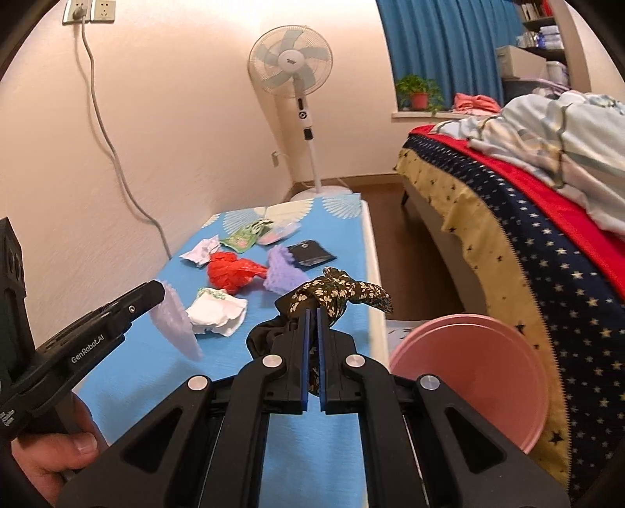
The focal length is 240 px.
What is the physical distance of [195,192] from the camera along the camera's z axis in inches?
25.33

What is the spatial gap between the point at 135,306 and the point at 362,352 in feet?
0.76

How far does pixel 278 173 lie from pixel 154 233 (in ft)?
3.40

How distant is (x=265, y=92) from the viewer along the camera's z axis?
46.71 inches

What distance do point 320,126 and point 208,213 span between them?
1.08 m

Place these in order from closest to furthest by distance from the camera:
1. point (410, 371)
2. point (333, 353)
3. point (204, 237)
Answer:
point (333, 353)
point (410, 371)
point (204, 237)

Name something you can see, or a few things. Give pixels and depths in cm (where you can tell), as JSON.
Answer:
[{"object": "pink basin", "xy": [473, 371], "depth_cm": 31.8}, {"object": "bed", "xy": [527, 219]}, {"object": "grey cable", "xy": [115, 156]}, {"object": "black pouch", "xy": [311, 254], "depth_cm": 44.8}, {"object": "purple foam net", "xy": [281, 270]}, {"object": "dark floral cloth", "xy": [336, 291], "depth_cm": 15.8}]

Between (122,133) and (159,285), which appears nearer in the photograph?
(159,285)

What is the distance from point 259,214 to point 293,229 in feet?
0.53

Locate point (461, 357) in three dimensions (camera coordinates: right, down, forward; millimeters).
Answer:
(252, 170, 323)

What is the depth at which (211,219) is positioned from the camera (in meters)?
0.70

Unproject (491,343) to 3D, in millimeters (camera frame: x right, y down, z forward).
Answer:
(283, 137, 284)

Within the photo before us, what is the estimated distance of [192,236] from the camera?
62.8 cm

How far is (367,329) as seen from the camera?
0.28 m

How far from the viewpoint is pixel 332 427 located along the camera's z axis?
195mm

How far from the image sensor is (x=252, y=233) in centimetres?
55.6

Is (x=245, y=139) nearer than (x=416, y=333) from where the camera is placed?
No

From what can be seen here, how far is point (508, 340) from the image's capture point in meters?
0.26
